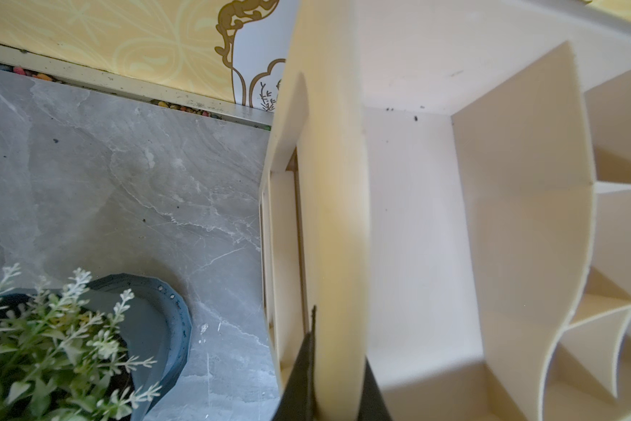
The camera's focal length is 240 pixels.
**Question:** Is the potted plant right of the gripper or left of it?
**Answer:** Left, that's it.

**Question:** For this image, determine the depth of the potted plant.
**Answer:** Estimated at 5 inches.

